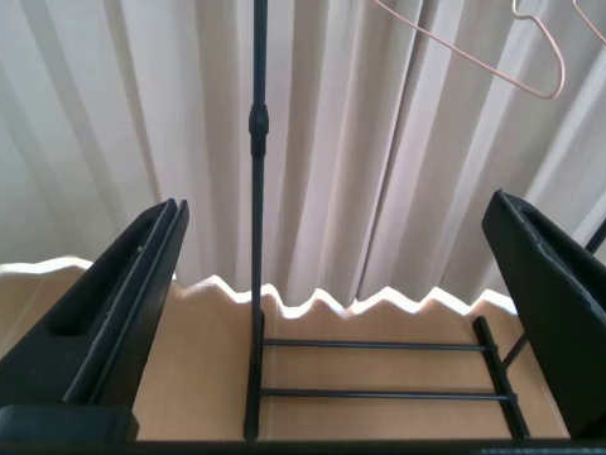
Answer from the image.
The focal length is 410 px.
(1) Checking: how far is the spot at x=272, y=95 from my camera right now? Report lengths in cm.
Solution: 94.4
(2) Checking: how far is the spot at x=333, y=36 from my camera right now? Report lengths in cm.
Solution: 84.6
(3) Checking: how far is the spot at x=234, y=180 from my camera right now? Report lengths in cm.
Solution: 111.3
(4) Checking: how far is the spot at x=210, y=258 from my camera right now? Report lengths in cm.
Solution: 136.4
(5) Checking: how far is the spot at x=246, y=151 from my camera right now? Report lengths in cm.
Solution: 104.3
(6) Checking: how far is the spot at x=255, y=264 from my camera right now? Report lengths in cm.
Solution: 92.2
